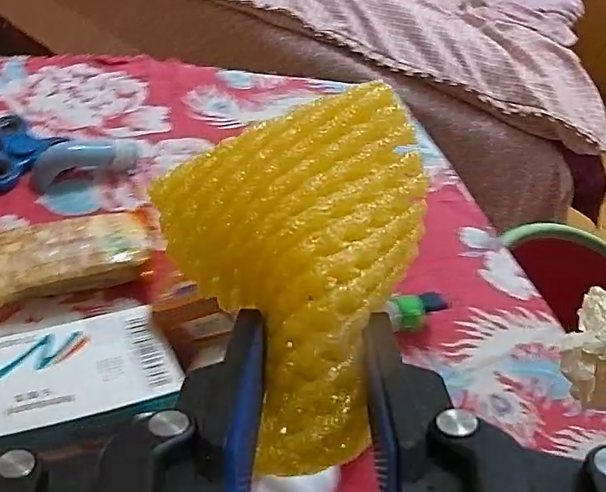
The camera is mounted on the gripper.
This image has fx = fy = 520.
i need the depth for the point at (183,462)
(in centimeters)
~7.8 cm
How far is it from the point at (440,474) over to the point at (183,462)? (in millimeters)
~41 mm
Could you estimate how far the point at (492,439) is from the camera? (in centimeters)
~7.6 cm
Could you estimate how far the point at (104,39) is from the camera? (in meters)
~0.992 m
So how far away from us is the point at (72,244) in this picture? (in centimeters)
~24.5 cm
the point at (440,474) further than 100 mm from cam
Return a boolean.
False
